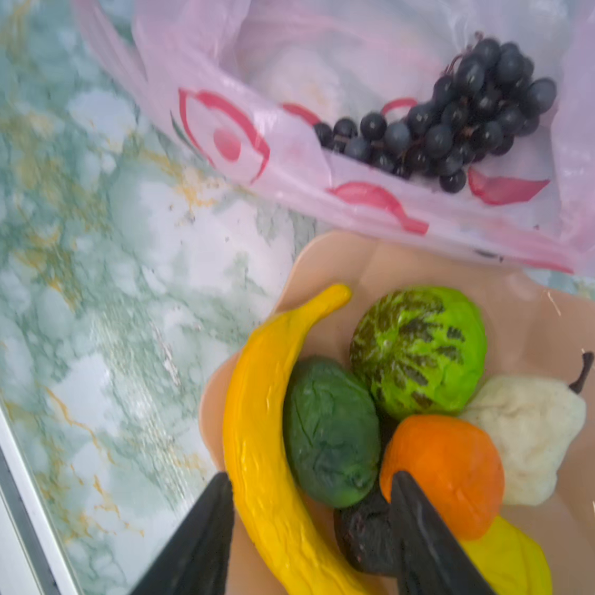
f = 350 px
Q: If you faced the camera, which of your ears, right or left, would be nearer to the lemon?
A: Left
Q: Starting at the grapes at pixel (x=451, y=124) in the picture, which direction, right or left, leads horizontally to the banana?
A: Left
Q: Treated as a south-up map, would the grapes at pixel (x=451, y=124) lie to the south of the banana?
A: Yes
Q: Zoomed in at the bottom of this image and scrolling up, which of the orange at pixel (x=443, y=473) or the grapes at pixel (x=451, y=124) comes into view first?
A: The orange
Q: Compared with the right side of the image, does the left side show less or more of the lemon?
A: Less
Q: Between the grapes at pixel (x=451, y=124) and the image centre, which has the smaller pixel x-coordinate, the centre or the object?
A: The centre
